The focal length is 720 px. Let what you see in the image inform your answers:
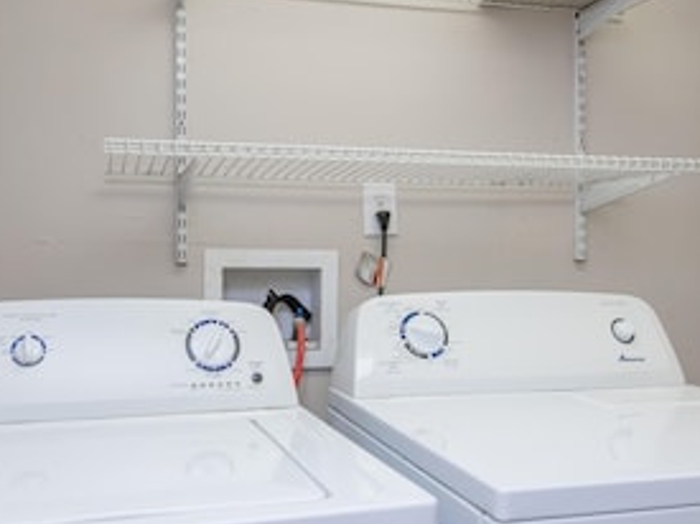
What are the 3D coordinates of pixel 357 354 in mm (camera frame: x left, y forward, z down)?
(-11, 1325, 173)

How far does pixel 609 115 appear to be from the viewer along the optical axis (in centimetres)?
187

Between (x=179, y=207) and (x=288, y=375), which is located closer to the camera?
(x=288, y=375)

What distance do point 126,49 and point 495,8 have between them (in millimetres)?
881

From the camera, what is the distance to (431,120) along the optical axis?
171 cm

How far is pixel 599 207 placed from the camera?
1.84 metres

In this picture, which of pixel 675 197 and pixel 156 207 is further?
pixel 675 197

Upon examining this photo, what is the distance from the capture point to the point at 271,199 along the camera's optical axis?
1.60m

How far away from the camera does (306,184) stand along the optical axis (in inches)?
64.0

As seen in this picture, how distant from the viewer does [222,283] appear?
156cm

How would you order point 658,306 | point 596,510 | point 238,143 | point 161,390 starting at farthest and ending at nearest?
1. point 658,306
2. point 238,143
3. point 161,390
4. point 596,510

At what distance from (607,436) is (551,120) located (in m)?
0.97

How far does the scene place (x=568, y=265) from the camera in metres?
1.83

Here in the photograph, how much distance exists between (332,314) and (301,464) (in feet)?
2.42

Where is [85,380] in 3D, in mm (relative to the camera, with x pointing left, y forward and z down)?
(429, 1129, 191)

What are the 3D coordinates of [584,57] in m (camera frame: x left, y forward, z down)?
(-0.58, 1.84, -0.51)

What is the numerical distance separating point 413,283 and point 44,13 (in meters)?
0.99

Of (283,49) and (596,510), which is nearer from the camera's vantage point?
(596,510)

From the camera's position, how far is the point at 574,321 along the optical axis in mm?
1494

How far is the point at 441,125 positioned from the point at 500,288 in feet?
1.37

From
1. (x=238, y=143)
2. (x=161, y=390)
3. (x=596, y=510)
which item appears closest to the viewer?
(x=596, y=510)

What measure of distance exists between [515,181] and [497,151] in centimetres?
9

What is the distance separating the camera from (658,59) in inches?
75.2
